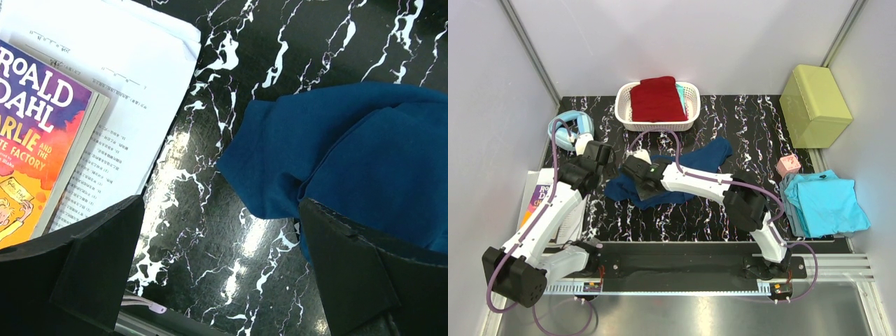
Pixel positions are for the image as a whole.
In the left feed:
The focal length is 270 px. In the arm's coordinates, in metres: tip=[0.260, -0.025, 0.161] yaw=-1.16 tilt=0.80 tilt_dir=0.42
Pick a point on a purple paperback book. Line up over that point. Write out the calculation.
Purple paperback book: at (35, 133)
Where the gripper would land: (224, 179)
Error right in the image ≈ -0.185 m
Error up in the image ≈ 0.046 m
Image right, in the arm's axes = (cos(yaw), sin(yaw)) = (cos(-1.16), sin(-1.16)) = (0.399, -0.917)
Image up, in the arm's axes = (-sin(yaw), cos(yaw)) = (0.917, 0.399)
Move = error right × image right + error up × image up = -0.185 × (0.399, -0.917) + 0.046 × (0.917, 0.399) = (-0.032, 0.188) m
Target = tip + move = (0.260, -0.025) + (-0.032, 0.188) = (0.228, 0.163) m
Distance to move = √((-0.032)² + 0.188²) = 0.191 m
Lined up before moving (within 0.02 m)? 0.191 ≥ 0.02, so no
